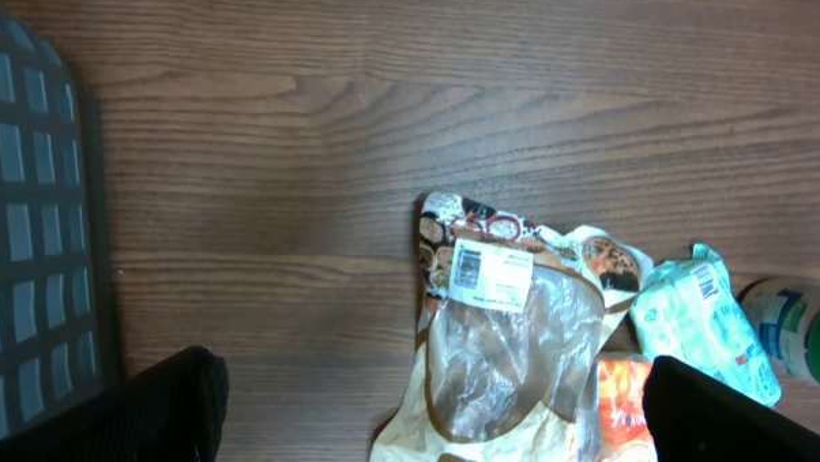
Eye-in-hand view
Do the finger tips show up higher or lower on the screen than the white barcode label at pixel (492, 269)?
lower

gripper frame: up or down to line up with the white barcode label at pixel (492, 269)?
down

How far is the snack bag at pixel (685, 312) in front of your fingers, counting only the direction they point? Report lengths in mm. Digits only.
181

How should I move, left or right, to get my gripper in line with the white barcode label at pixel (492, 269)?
right

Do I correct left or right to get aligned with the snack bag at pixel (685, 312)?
right

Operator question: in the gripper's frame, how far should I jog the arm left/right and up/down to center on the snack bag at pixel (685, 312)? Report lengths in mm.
right 180 / down 125

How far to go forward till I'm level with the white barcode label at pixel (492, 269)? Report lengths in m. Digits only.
0.159

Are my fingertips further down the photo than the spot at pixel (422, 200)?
yes

